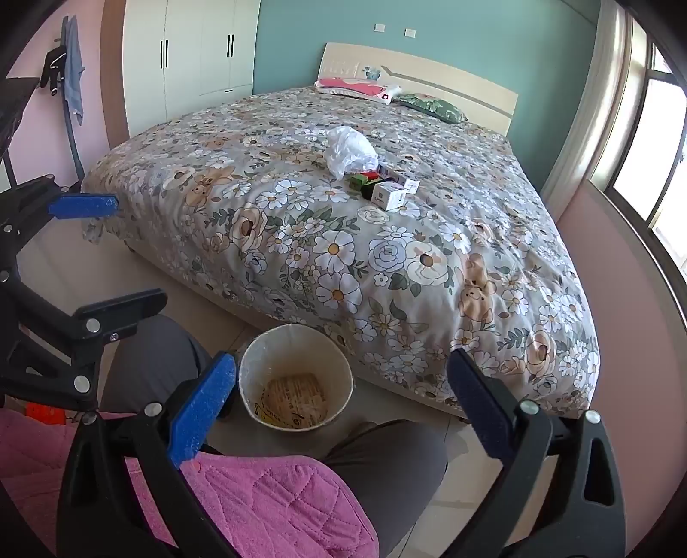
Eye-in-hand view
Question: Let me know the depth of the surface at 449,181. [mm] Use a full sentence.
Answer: Along the camera's viewing axis, the surface at 449,181 is 708 mm out.

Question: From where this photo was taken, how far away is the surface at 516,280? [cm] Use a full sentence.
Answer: Seen from the camera, the surface at 516,280 lies at a depth of 44.8 cm.

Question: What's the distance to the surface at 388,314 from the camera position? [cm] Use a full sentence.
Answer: In camera coordinates, the surface at 388,314 has a depth of 41.8 cm.

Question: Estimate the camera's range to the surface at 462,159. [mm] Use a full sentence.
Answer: From where the picture was taken, the surface at 462,159 is about 915 mm away.

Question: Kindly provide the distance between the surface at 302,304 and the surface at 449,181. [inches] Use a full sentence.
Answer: The estimated distance from the surface at 449,181 to the surface at 302,304 is 22.4 in.

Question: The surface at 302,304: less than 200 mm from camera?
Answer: no

